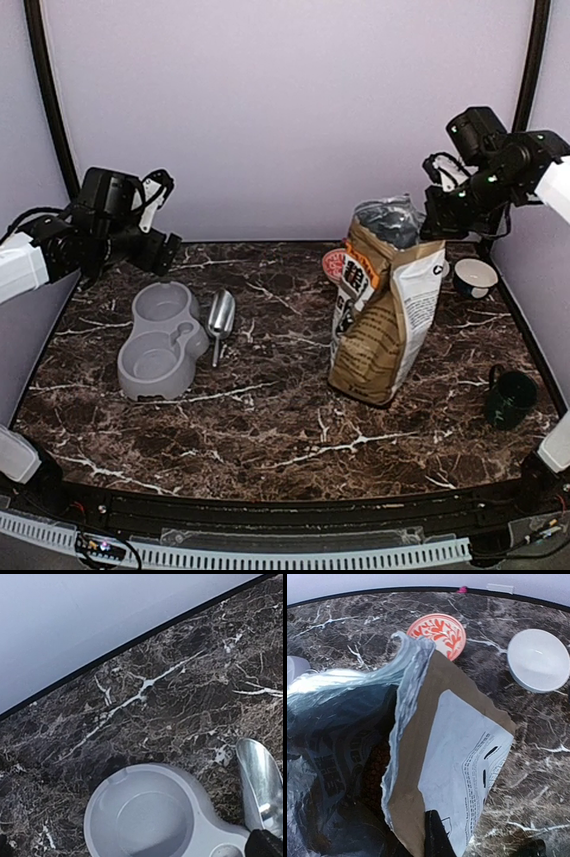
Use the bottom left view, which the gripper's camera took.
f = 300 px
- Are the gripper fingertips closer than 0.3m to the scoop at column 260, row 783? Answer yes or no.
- yes
